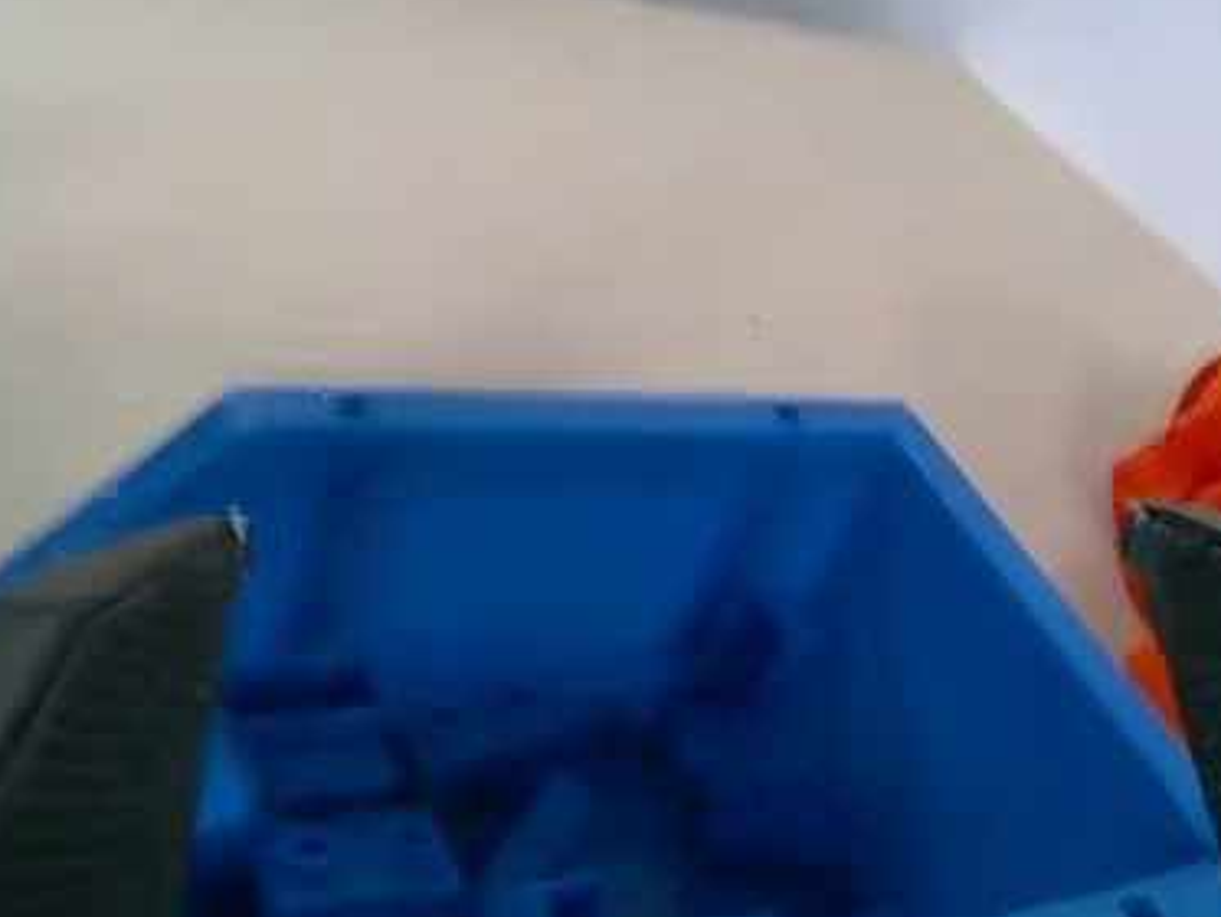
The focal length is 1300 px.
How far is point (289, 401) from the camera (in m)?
0.189
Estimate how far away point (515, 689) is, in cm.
23.8
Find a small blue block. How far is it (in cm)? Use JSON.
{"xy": [368, 879], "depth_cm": 19.7}
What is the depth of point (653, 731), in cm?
25.2
